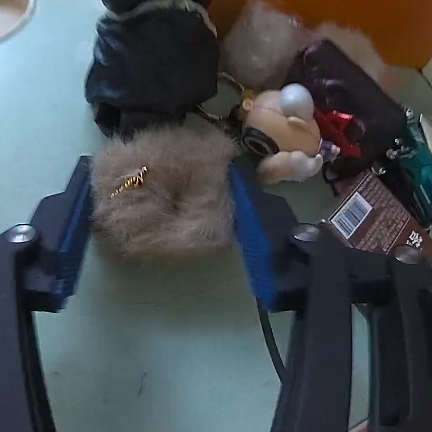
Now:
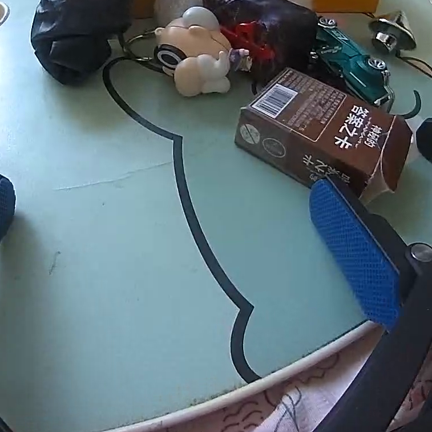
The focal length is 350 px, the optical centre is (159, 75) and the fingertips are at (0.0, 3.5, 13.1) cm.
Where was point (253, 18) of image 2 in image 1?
[349, 111]
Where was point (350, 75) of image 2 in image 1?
[419, 187]
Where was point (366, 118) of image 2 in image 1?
[419, 248]
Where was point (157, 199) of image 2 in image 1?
[246, 327]
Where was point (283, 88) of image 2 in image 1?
[361, 198]
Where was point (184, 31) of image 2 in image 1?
[281, 119]
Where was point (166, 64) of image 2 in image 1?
[251, 148]
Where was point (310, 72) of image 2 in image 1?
[385, 178]
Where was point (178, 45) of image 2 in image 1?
[271, 134]
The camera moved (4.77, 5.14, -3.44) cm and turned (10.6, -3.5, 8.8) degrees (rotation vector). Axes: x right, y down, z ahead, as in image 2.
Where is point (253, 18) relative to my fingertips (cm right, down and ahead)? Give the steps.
Same point in image 1: (349, 111)
Lens distortion: too large to triangulate
Estimated depth ~ 15.6 cm
Right of the camera = (x - centre x) * depth / focal length = (253 - 159) * 15.6 / 350 = 4.2 cm
Down from the camera = (y - centre y) * depth / focal length = (18 - 75) * 15.6 / 350 = -2.5 cm
Offset = (right, down, depth) - fingertips = (4.2, -2.5, 15.6) - (0.0, 3.5, 13.1) = (4.2, -6.0, 2.5) cm
Between the fingers? no
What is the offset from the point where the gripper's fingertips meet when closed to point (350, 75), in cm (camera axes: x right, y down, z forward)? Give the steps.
Same point in image 1: (419, 187)
Lens distortion: too large to triangulate
Estimated depth ~ 13.6 cm
Right of the camera ~ 8.3 cm
Down from the camera ~ 0.0 cm
Offset = (right, down, depth) - fingertips = (8.3, 0.0, 13.6) - (0.0, 3.5, 13.1) = (8.3, -3.5, 0.5) cm
Between the fingers? no
